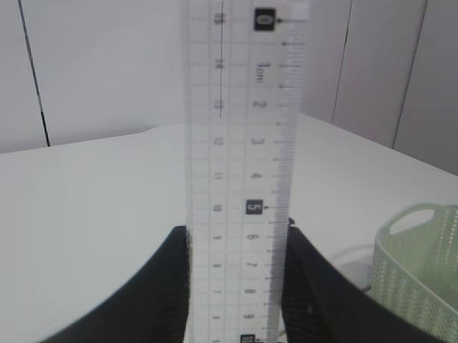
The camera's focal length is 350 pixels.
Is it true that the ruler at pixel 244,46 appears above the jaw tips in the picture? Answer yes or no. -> yes
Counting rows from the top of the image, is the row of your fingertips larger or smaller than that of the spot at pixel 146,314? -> smaller
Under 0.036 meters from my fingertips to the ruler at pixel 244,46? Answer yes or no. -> no
